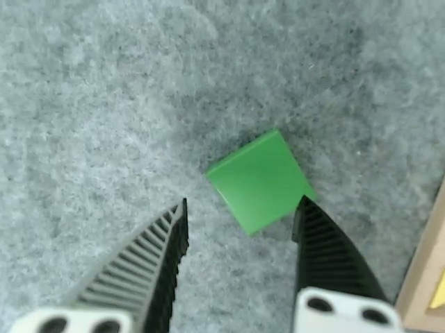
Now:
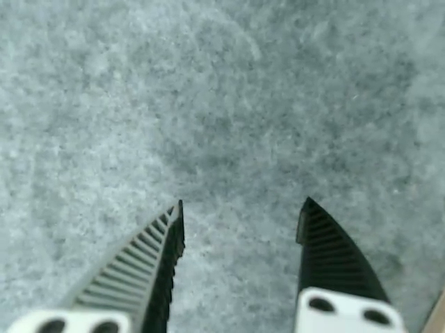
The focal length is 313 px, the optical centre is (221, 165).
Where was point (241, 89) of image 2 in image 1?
[204, 67]
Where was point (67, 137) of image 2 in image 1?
[53, 123]
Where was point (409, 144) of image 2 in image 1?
[366, 107]
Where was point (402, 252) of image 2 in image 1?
[371, 211]
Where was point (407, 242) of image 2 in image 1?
[376, 201]
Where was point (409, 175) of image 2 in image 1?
[370, 136]
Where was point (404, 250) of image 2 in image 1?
[373, 209]
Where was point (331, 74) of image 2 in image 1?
[286, 47]
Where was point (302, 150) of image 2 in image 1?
[265, 120]
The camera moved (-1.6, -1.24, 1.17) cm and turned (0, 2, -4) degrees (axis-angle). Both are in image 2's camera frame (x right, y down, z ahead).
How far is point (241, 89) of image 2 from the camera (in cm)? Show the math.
Same point in image 1: (204, 67)
Lens distortion: small
Without the rotation = (204, 67) rotated by (0, -2, 4) degrees = (200, 65)
Shift in x = 200 - 241 = -41 px
Pixels from centre = 200 - 221 = -21 px
Depth = (focal length · move right - pixels from centre · move ahead) / shift = (313 · (-1.6) - (-21) · 1.17) / (-41) = (-500.8 - (-24.57)) / (-41) = -476.23 / (-41) = 11.6 cm
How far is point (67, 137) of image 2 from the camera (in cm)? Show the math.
Same point in image 1: (53, 123)
Lens distortion: small
Without the rotation = (53, 123) rotated by (0, -2, 4) degrees = (42, 110)
Shift in y = 110 - 137 = -27 px
Pixels from centre = 110 - 165 = -55 px
Depth = (focal length · move down - pixels from centre · move ahead) / shift = (313 · (-1.24) - (-55) · 1.17) / (-27) = (-388.12 - (-64.35)) / (-27) = -323.77 / (-27) = 12.0 cm
